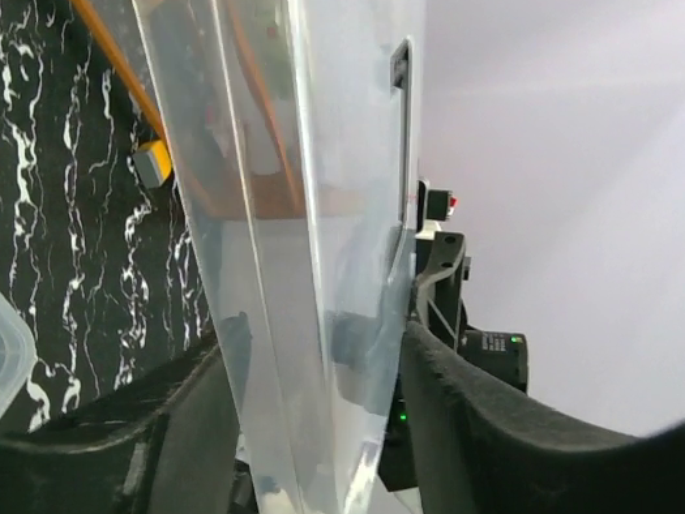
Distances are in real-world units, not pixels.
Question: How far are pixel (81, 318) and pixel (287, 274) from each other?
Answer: roughly 46.5 centimetres

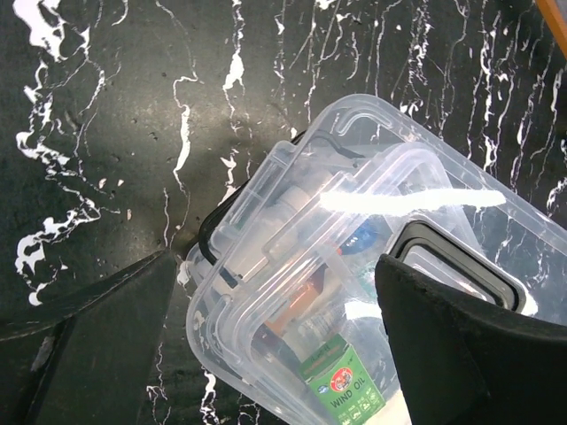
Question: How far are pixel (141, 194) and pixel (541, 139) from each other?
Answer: roughly 48.7 centimetres

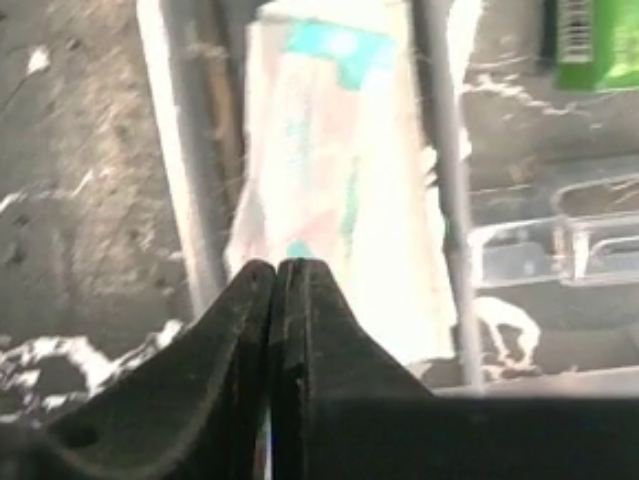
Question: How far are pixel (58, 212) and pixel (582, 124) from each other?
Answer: roughly 12.1 centimetres

